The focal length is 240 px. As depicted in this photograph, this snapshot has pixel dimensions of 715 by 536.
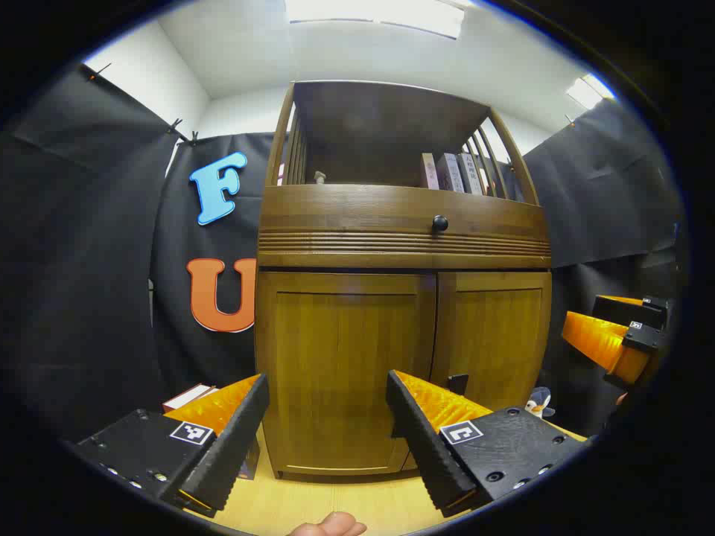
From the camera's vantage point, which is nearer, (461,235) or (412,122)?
(461,235)

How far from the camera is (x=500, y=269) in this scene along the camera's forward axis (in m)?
0.374

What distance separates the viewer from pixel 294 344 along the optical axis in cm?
32.0

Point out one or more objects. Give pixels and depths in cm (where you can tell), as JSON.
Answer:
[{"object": "dark handle", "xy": [457, 383], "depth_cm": 33.5}, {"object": "small plush toy", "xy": [538, 403]}]

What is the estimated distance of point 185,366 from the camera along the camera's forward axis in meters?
0.642

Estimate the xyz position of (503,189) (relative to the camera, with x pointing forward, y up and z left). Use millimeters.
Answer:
(541, 245, -411)

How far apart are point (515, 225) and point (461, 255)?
168mm

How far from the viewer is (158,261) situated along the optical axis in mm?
643

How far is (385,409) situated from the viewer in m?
0.332

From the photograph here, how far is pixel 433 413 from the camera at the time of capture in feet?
0.289

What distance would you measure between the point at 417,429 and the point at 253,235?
2.773 ft

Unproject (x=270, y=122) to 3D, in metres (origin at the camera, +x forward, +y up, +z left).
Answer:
(1.037, 0.935, 0.460)

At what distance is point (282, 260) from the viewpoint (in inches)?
12.83

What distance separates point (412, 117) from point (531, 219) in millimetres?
484

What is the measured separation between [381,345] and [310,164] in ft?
2.363

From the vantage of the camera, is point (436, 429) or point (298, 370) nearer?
point (436, 429)

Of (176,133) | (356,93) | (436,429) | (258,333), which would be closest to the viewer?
(436,429)

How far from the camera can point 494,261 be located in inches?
14.47
